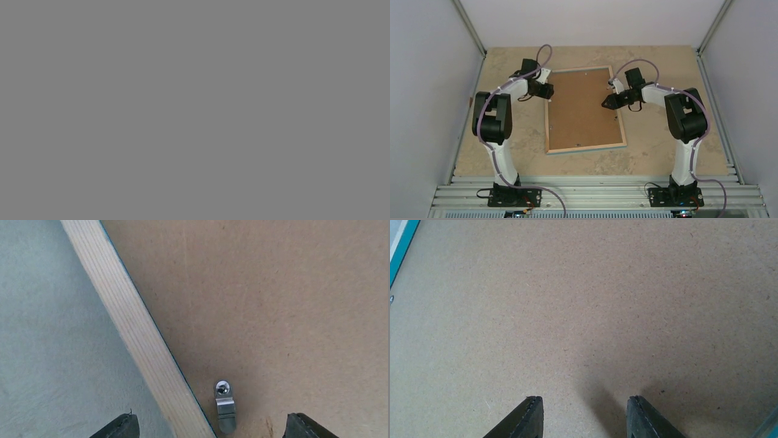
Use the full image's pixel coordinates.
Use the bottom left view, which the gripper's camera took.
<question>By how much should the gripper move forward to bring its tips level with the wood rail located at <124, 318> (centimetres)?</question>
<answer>2.7 centimetres.</answer>
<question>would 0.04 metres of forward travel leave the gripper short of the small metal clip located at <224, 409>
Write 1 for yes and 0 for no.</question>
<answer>0</answer>
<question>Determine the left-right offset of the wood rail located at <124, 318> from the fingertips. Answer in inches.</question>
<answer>Left: 1.4 inches.</answer>
